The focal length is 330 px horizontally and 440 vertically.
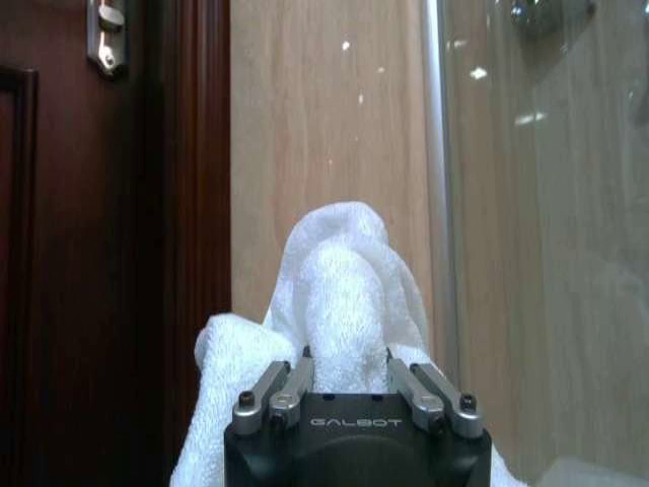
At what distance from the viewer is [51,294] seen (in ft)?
1.298

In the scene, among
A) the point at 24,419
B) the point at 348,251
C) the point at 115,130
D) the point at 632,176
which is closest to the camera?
the point at 348,251

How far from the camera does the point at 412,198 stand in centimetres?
72.1

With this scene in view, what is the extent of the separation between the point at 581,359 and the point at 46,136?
83.2 cm

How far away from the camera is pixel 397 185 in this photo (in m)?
0.688

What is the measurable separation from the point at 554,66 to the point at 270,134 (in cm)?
53.8

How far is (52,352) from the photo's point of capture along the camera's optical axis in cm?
39.3

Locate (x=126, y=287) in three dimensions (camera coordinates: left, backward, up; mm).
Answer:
(272, -443, -40)

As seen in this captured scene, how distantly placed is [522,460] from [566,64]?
1.825 feet

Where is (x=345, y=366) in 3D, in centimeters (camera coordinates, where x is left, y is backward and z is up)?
(-0.9, -17.6, -4.7)

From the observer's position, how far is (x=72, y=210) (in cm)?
41.3

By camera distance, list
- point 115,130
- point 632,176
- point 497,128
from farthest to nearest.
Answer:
point 497,128 → point 632,176 → point 115,130

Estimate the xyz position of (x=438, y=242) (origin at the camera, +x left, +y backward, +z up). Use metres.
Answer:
(-0.246, -0.745, 0.008)

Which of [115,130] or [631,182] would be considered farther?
[631,182]

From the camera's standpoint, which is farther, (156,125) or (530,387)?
(530,387)

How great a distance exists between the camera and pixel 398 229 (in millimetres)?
677

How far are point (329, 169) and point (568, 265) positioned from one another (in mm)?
444

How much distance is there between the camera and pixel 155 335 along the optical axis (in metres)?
0.413

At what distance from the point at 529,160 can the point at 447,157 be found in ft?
0.558

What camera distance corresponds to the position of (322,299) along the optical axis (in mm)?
200

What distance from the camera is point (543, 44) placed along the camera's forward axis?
632 millimetres

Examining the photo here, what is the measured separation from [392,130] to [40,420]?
0.653 metres

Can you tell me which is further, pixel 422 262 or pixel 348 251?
pixel 422 262
